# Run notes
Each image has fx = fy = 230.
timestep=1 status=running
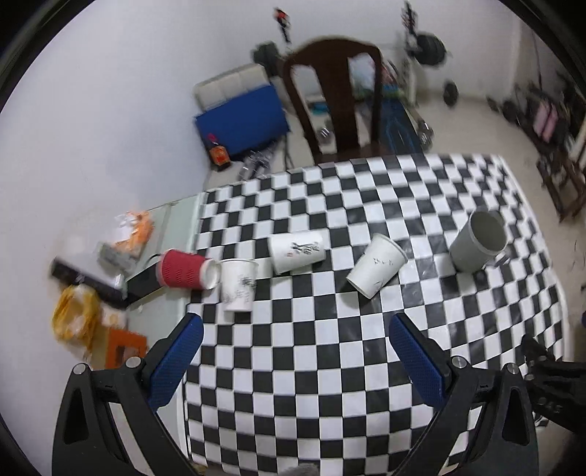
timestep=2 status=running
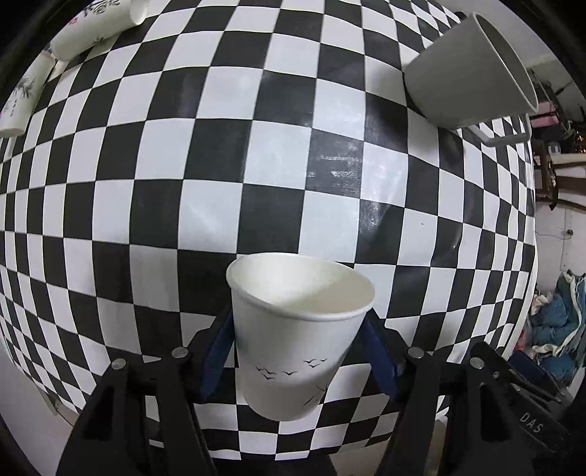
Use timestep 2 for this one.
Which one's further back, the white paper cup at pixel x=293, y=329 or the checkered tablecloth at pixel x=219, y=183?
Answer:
The checkered tablecloth
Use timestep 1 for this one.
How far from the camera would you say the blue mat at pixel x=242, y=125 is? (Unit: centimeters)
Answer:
~97.4 cm
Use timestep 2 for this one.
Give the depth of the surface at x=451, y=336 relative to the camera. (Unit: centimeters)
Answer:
~18.0 cm
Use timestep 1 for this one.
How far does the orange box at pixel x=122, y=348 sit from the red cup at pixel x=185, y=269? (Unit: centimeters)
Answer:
~24.3 cm
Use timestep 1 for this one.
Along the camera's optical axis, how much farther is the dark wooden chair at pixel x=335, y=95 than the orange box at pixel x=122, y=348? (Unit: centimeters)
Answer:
~39.4 cm
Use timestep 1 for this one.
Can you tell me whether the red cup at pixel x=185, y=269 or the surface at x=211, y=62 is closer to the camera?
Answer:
The red cup at pixel x=185, y=269
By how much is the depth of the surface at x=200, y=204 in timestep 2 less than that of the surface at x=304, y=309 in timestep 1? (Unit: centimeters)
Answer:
25.0 cm
